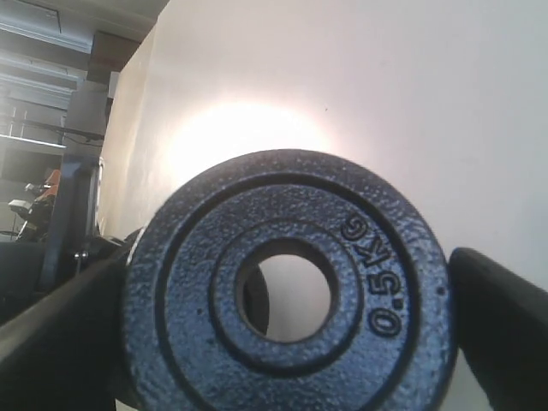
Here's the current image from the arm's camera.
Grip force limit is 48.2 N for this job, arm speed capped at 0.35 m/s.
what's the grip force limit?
The grip force limit is 48.2 N.

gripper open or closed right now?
closed on the object

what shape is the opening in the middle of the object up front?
round

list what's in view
A black weight plate, dark gripper fingers, a pale glossy surface and some dark background clutter on the left.

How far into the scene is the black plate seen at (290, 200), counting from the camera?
0.099 metres, roughly.

